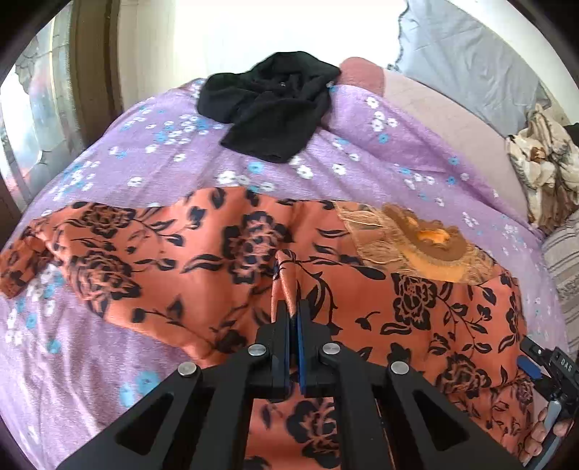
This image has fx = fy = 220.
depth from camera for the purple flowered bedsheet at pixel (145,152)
It's roughly 289 millimeters from the lens.

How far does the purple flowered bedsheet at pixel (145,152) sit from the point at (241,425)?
Just about 392 millimeters.

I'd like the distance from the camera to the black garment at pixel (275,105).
About 323 millimeters from the camera.

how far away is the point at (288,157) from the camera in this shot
Somewhere near 320 millimeters.

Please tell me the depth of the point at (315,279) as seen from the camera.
Close to 148 millimeters.

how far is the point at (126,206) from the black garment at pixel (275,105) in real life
My estimate is 282 millimeters.

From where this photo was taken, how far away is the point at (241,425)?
Approximately 46 millimeters.

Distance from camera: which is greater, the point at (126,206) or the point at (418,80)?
The point at (418,80) is further away.

